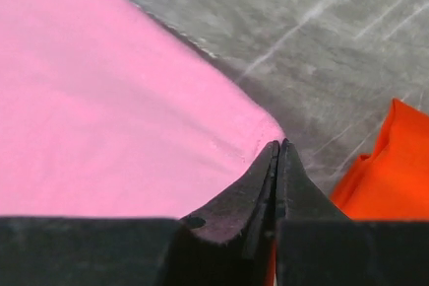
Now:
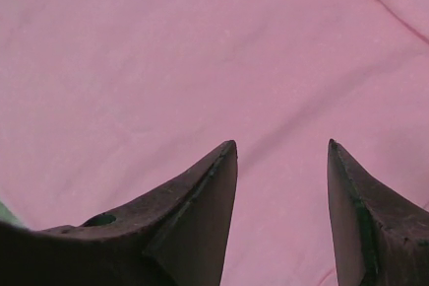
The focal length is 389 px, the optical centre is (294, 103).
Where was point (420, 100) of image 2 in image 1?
hidden
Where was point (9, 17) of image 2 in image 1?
out of view
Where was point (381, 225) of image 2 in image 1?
on the gripper
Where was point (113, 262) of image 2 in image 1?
on the gripper
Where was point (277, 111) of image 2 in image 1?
hidden
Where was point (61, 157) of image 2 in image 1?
out of view
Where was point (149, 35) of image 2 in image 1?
hidden
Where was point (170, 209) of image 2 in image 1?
on the gripper
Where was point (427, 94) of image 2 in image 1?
hidden
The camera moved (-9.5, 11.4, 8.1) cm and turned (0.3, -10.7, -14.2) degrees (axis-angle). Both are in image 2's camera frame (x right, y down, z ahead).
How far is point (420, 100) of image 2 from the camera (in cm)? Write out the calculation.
Match in image 1: hidden, so can't triangulate
Estimated depth ≈ 26.0 cm
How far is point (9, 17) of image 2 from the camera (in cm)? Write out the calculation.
Match in image 1: out of view, so can't triangulate
Estimated depth ≈ 30.8 cm
